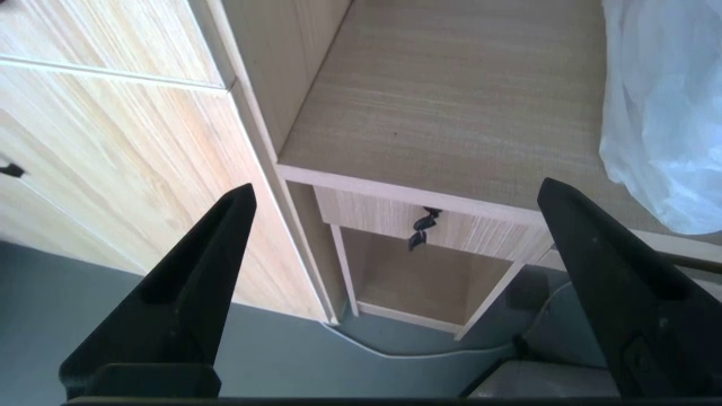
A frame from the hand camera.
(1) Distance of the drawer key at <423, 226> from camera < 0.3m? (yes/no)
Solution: No.
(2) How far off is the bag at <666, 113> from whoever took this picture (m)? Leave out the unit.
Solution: 0.302
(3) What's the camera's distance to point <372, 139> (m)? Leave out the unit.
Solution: 0.420
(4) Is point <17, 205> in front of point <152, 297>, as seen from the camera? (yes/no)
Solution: No.
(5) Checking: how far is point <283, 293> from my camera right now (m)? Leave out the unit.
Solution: 0.806
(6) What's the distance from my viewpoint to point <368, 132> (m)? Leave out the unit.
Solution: 0.425
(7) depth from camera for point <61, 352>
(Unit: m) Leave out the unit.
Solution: 1.015
